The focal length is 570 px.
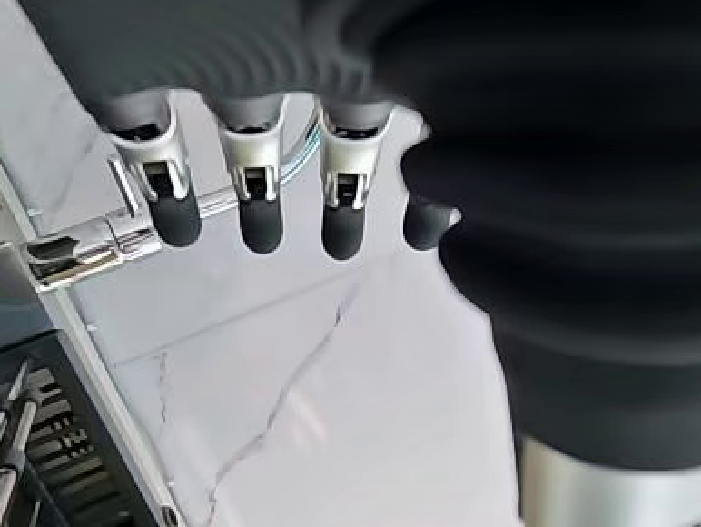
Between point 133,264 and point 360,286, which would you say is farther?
point 360,286

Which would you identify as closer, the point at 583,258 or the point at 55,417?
the point at 583,258

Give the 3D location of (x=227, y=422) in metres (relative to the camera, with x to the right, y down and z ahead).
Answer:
(-0.156, 0.200, 0.691)

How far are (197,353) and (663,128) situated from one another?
2.171 feet

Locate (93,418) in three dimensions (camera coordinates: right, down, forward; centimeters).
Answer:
(-22.4, 13.5, 47.6)

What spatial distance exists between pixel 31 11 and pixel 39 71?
58.7 cm

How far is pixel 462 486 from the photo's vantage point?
2.736 ft

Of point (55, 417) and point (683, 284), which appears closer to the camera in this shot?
point (683, 284)

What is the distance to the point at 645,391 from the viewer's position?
64mm

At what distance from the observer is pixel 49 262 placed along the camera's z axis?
47.1 centimetres

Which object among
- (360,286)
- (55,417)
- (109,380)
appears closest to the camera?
(55,417)

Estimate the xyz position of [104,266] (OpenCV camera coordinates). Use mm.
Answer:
(-212, 3, 492)

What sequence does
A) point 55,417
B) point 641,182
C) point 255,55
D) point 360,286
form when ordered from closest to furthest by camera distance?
point 641,182, point 255,55, point 55,417, point 360,286

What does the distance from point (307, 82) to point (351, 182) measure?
3.26 inches

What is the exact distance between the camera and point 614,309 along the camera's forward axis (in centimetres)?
6.1

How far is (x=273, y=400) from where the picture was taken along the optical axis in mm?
711

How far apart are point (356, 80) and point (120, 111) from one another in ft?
0.21

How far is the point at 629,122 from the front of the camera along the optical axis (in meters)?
0.06

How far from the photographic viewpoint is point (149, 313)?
2.120 ft

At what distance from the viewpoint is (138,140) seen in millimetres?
144

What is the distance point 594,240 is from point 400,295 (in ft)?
2.29

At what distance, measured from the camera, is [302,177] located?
69.1 centimetres

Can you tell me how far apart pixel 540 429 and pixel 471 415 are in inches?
31.05
